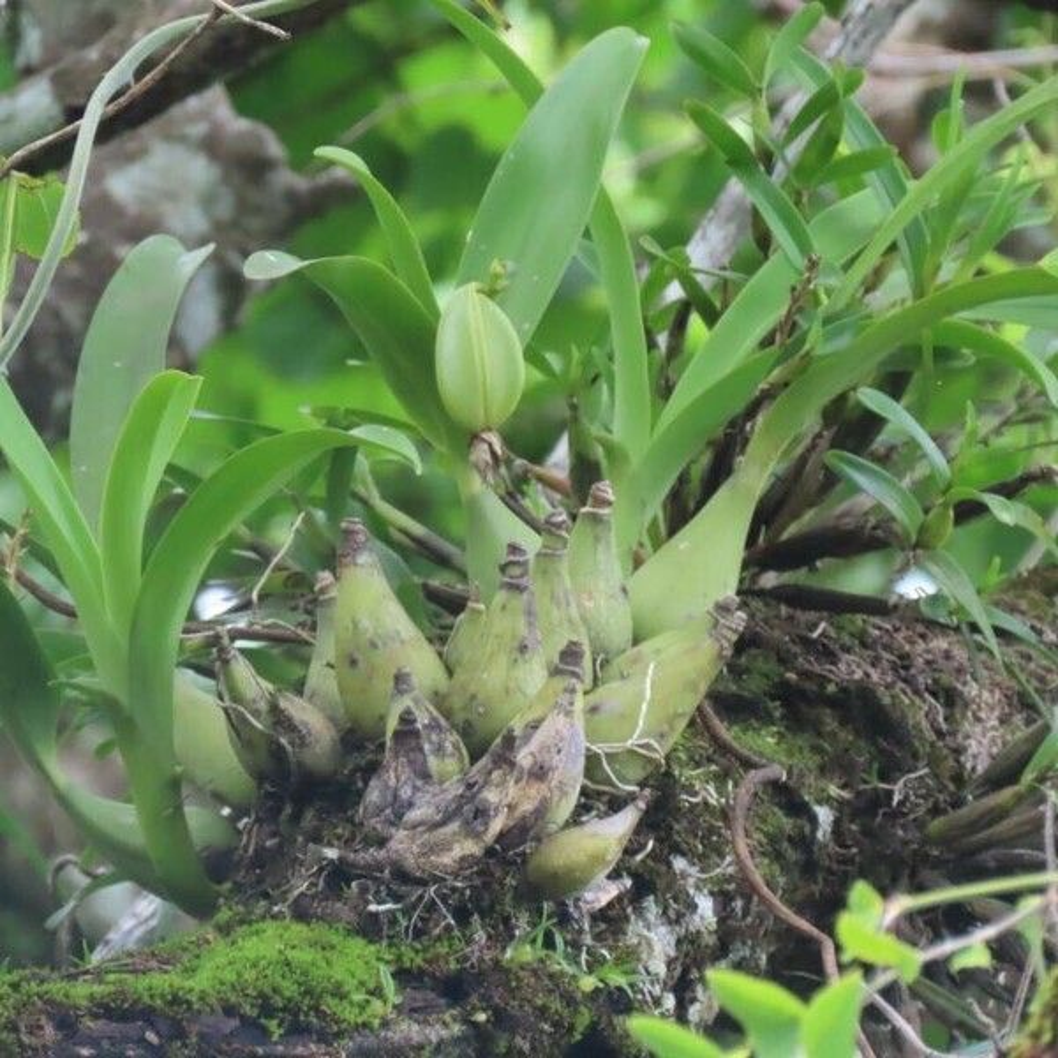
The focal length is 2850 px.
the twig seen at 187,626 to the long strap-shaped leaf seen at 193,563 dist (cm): 12
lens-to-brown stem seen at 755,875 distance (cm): 85
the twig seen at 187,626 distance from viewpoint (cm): 95
